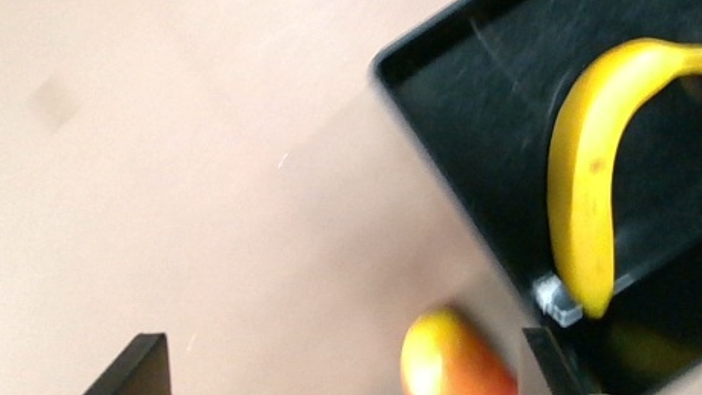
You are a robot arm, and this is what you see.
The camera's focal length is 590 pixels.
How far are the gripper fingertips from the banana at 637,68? Around 0.294 m to the banana at 637,68.
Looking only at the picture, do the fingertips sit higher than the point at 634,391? Yes.
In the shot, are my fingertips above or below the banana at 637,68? In the shot, the fingertips are below the banana at 637,68.
